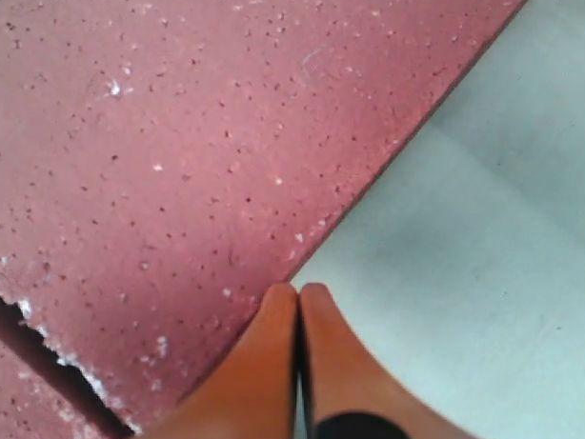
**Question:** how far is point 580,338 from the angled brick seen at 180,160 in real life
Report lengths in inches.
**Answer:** 6.0

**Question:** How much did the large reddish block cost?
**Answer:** The photo can't tell its price

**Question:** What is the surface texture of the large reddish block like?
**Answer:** Rough, with small pits and pale specks

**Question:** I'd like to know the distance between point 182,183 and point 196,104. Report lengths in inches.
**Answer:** 0.9

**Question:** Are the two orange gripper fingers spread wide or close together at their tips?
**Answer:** The tips of the fingers are close together.

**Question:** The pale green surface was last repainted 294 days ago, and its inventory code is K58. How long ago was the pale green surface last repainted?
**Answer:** 294 days ago

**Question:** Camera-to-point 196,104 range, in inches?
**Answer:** 5.2

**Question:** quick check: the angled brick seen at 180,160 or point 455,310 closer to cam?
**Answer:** angled brick seen at 180,160

